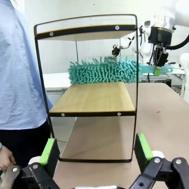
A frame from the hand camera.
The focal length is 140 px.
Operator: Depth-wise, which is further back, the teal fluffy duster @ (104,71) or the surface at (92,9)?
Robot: surface at (92,9)
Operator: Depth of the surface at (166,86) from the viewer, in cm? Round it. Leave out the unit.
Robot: 97
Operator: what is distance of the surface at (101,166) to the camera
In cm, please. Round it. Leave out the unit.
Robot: 35
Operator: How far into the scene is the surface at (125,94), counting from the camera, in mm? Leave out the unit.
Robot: 393
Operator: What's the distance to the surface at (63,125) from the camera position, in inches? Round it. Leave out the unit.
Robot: 82
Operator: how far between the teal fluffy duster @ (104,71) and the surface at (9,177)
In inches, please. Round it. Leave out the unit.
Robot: 18
